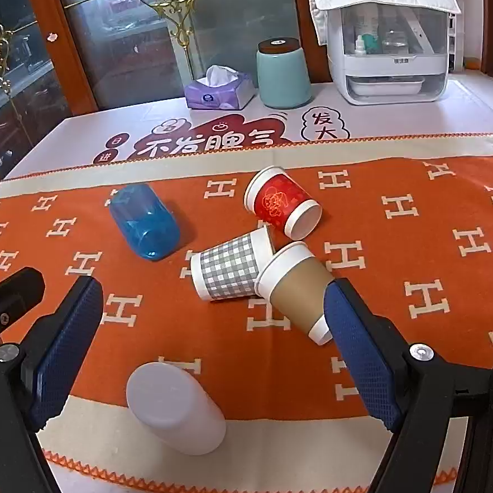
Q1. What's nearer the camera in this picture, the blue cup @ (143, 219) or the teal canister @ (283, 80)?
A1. the blue cup

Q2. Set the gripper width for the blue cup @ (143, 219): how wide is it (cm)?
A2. 6.9 centimeters

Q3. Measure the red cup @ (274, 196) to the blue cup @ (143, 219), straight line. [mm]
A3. 167 millimeters

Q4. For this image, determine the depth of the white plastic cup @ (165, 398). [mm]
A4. 208 millimeters

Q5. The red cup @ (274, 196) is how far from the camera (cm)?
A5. 40.7 centimeters

